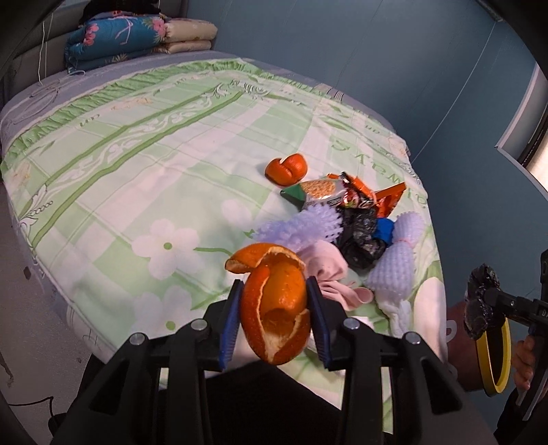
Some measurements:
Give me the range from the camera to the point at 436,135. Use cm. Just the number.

114.6

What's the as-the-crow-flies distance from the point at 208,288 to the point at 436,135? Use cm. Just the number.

183.6

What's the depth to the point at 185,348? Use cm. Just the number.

6.2

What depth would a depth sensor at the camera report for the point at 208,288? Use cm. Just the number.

18.3

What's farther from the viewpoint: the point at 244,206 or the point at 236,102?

point at 236,102

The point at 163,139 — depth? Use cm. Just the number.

30.6

